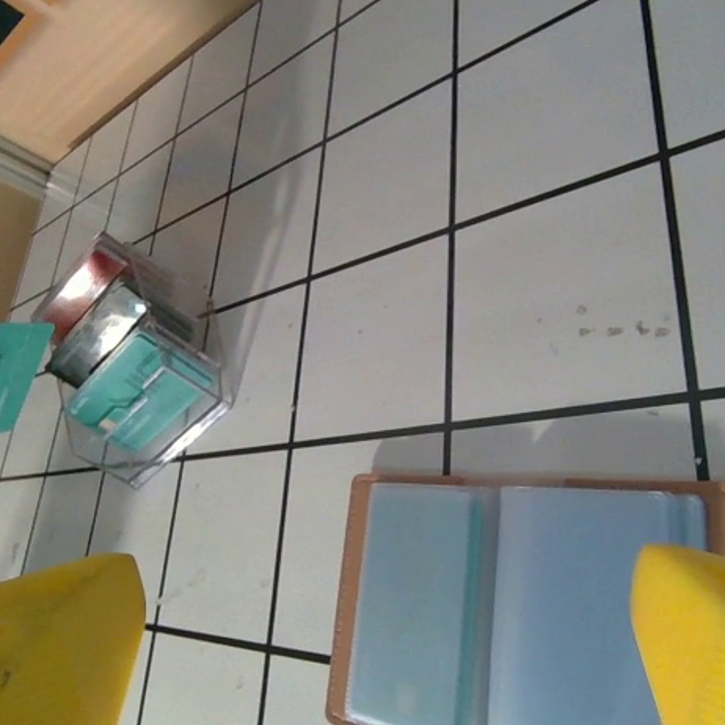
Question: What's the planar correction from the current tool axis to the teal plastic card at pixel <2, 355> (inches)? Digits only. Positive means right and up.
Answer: -7.5, -2.7

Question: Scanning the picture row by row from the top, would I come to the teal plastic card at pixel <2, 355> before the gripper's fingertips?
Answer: yes

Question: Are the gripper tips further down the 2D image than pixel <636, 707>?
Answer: no

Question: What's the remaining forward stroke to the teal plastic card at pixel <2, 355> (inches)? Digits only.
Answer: 8.3

